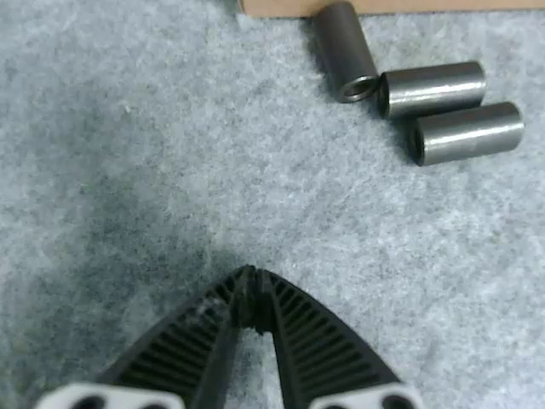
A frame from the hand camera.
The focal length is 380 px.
Prompt: camera to the surface at (x=479, y=18) distance pls
Measure in inches. Don't use digits.
Response: Six inches

Prompt: Find the depth of the surface at (x=268, y=38). Measure in inches. Don't use digits.
Response: Six inches

Prompt: Let me know the depth of the surface at (x=146, y=170). Measure in inches. Don't use digits.
Response: Six inches

Prompt: What's the range from the camera to the surface at (x=171, y=203), in inches? Don't use digits.
Response: Six inches

Prompt: What is the distance between the camera and the surface at (x=118, y=165), in inches? Don't use digits.
Response: Six inches

Prompt: How much is the distance from the surface at (x=530, y=81) to the surface at (x=146, y=170), in inches? Don't use digits.
Response: Six inches

Prompt: Depth estimate for the surface at (x=136, y=126), please. Measure in inches. Don't use digits.
Response: Six inches

